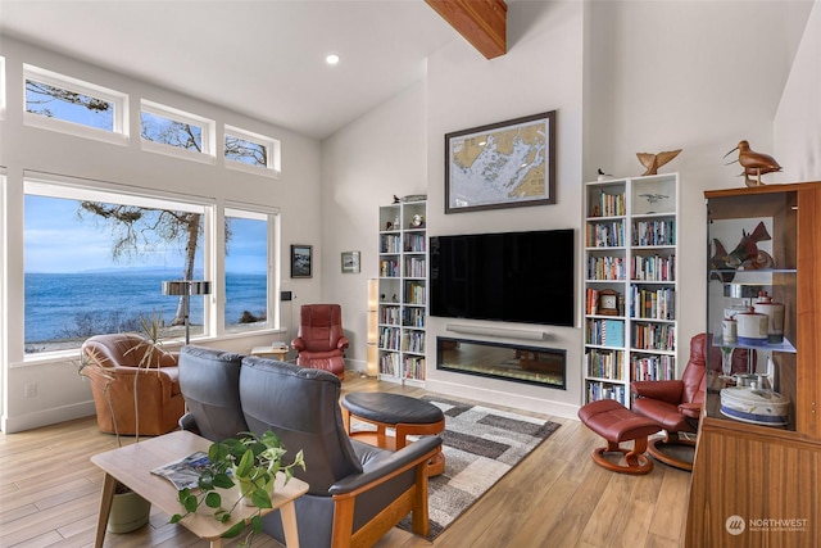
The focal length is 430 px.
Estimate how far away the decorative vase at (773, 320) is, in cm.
198.1
